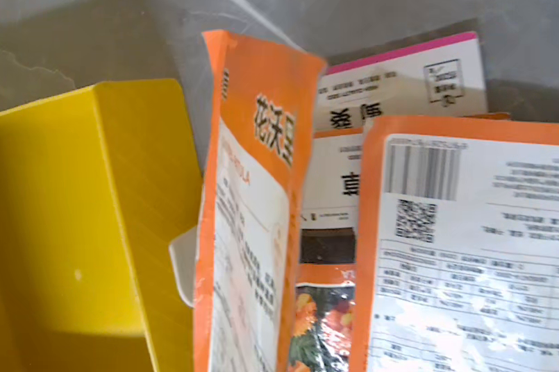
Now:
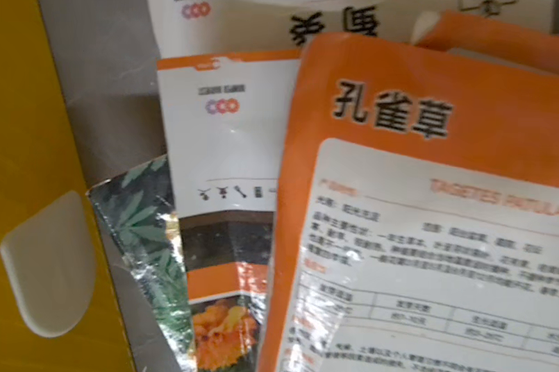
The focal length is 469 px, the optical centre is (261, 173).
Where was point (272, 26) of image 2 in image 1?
[321, 117]
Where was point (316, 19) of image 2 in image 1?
[345, 112]
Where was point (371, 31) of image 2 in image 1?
[379, 117]
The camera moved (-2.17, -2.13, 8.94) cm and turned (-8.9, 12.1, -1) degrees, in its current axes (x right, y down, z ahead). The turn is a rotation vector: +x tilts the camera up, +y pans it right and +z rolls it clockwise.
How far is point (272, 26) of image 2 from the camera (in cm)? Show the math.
In image 1: (321, 117)
Lens distortion: small, but non-square pixels can throw off triangulation
Depth ≈ 13.8 cm
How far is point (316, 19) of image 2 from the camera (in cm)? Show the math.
In image 1: (345, 112)
Lens distortion: small, but non-square pixels can throw off triangulation
Depth ≈ 13.5 cm
